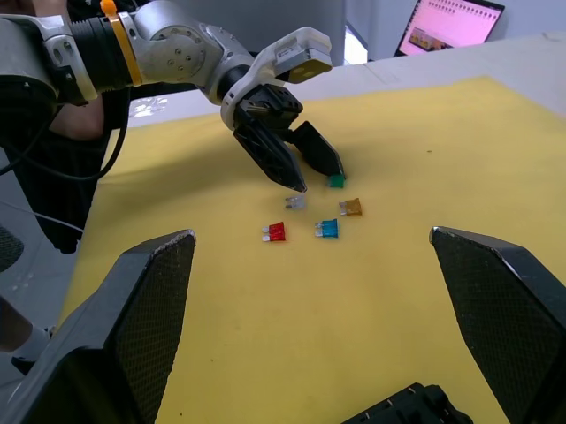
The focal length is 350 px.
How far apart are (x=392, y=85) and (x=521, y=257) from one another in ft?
1.673

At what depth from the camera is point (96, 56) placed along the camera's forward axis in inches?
11.49

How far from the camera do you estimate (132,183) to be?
0.367m

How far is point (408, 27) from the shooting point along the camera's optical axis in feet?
3.716

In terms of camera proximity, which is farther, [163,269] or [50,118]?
[50,118]

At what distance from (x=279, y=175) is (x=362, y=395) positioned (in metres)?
0.183

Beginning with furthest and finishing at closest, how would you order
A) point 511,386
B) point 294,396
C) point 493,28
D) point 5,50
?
point 493,28 > point 5,50 > point 294,396 > point 511,386

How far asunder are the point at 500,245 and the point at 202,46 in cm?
31.8

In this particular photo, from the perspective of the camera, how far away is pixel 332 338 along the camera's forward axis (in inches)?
8.77

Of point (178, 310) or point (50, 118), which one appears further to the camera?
point (50, 118)

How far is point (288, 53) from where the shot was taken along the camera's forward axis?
0.981 ft

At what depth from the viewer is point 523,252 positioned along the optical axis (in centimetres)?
7.5

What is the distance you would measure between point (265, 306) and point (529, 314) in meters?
0.197

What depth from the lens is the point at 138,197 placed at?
13.78 inches

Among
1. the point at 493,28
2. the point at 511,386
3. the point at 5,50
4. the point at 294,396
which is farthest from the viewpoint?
the point at 493,28

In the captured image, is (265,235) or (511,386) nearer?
(511,386)

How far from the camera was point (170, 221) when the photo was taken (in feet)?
1.047

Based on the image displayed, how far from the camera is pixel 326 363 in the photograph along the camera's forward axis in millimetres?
211

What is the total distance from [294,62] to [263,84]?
0.131 ft

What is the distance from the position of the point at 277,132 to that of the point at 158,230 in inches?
5.80

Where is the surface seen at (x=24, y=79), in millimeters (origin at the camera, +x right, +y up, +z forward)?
(-198, 95, 260)

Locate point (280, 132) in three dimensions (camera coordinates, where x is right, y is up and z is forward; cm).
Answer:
(-0.5, 7.4, 35.4)

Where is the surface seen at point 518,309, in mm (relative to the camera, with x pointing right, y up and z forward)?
(46, -21, 68)
